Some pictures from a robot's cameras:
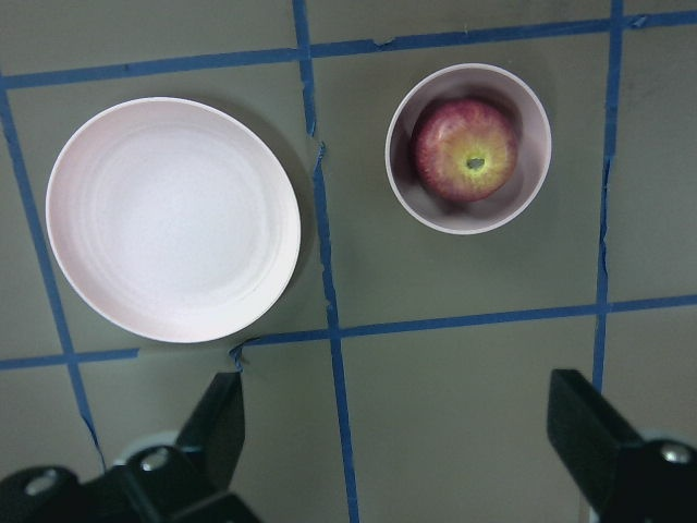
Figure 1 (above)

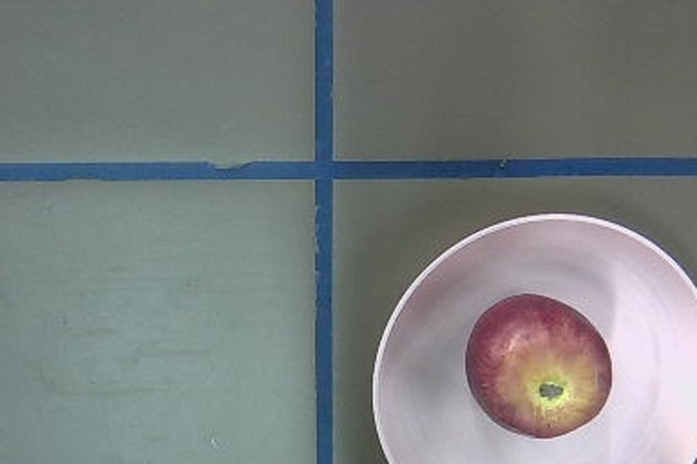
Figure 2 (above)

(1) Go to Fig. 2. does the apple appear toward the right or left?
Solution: right
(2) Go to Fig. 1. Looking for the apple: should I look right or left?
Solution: right
